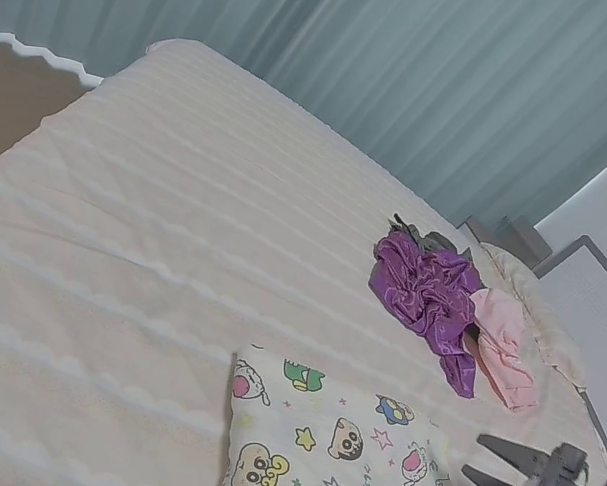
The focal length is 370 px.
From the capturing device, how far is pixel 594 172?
186.4 cm

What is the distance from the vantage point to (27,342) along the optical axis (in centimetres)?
23.3

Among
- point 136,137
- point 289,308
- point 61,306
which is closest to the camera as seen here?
point 61,306

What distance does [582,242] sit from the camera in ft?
5.68

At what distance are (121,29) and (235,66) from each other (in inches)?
24.05

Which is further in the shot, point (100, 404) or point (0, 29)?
point (0, 29)

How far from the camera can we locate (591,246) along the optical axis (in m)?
1.67

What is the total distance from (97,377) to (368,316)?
0.42 meters

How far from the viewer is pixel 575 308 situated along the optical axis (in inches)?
62.46

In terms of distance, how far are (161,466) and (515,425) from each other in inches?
29.35

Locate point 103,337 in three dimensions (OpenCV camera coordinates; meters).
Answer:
(-0.168, 0.074, 0.280)

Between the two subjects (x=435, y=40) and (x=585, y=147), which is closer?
(x=435, y=40)

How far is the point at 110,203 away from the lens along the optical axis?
404mm

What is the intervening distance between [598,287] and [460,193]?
83.8 centimetres

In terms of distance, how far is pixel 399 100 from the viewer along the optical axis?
5.331 ft

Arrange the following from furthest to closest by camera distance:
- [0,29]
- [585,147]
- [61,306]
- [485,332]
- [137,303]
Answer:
[585,147] → [0,29] → [485,332] → [137,303] → [61,306]

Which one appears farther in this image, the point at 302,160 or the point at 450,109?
the point at 450,109

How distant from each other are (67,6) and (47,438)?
1782mm

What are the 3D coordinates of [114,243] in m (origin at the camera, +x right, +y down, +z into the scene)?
(-0.196, -0.005, 0.365)

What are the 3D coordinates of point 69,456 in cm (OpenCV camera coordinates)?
(-15.9, 13.7, 19.4)

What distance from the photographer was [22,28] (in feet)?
4.32

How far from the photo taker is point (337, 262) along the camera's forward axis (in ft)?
2.11

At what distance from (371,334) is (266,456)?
0.33m
